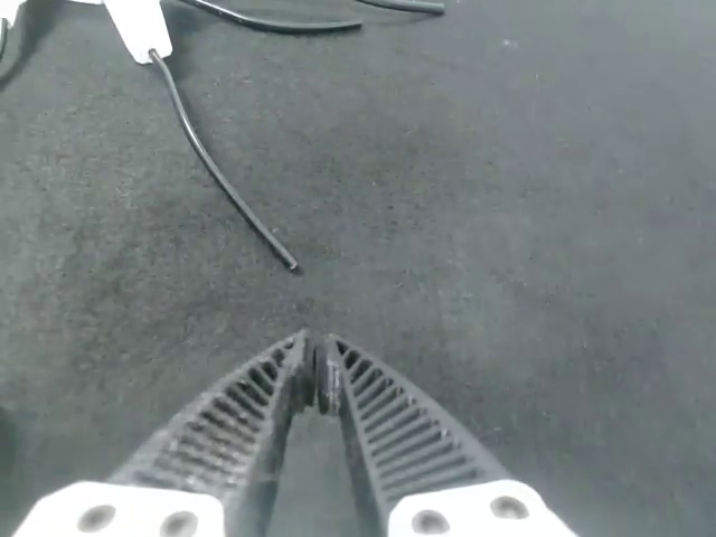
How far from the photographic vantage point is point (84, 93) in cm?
22.6

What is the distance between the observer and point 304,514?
6.20 inches

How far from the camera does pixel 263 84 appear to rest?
0.777 feet

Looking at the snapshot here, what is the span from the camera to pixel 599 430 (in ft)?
0.583

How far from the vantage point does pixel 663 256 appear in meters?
0.212

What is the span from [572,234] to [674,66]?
130 mm

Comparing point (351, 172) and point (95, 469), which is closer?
point (95, 469)

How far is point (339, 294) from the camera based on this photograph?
0.630ft

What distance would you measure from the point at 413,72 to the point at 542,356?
5.76 inches

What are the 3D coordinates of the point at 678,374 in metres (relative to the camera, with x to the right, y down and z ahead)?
(0.121, 0.042, 0.189)

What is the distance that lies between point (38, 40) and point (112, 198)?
0.100 meters

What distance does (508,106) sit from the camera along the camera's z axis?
243 millimetres

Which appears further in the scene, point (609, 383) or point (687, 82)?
point (687, 82)

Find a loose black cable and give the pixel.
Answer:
[225,185]

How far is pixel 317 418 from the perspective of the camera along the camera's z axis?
17.0 cm

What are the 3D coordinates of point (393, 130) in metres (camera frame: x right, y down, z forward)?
(0.019, -0.060, 0.231)

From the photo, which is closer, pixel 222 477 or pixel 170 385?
pixel 222 477

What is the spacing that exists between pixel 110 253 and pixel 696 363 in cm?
22.4
